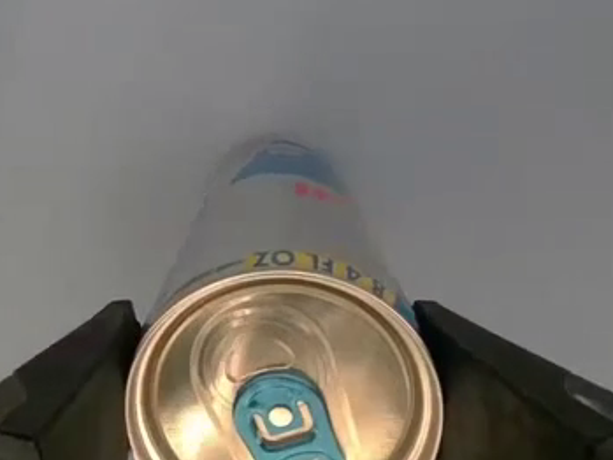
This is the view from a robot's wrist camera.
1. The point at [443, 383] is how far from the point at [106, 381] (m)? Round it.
Roughly 0.05m.
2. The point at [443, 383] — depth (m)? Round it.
Somewhere near 0.09m.
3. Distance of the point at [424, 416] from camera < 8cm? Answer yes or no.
no
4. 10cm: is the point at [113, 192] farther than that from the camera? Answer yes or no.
yes
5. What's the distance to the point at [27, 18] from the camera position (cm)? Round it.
18cm, roughly.
